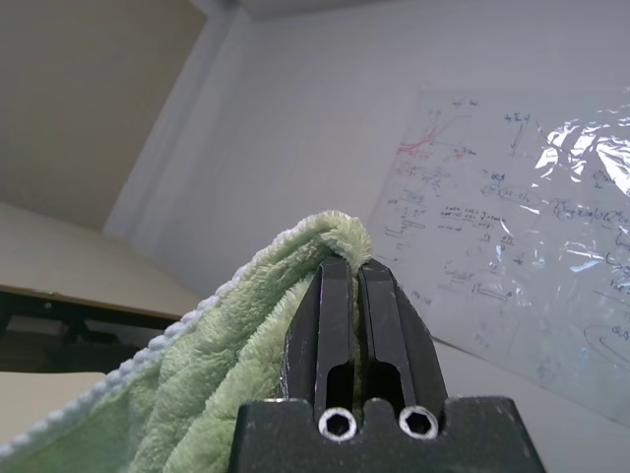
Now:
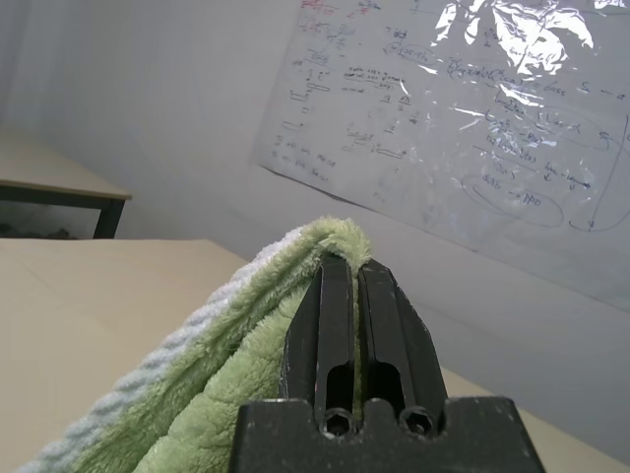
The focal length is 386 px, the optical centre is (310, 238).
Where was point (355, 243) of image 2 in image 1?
moved
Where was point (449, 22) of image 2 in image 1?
[551, 165]
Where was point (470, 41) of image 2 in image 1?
[576, 183]
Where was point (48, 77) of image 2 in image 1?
[169, 207]
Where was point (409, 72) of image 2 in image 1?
[509, 212]
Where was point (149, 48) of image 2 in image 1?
[255, 185]
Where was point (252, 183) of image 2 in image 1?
hidden
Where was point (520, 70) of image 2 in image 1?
out of view
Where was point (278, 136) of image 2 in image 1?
hidden
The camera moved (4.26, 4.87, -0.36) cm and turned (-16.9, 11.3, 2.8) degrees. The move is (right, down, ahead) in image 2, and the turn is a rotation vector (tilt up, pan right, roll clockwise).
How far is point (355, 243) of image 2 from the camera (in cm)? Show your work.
Same point in image 1: it moved, so can't triangulate
Depth ≈ 12.6 cm
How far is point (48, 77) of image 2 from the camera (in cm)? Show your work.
Same point in image 1: (169, 207)
Lens distortion: small
Without the rotation = (169, 207) rotated by (16.9, -11.3, -2.8) degrees = (55, 86)
Shift in y = 86 - 77 = 9 px, too small to triangulate
Depth ≈ 143.1 cm
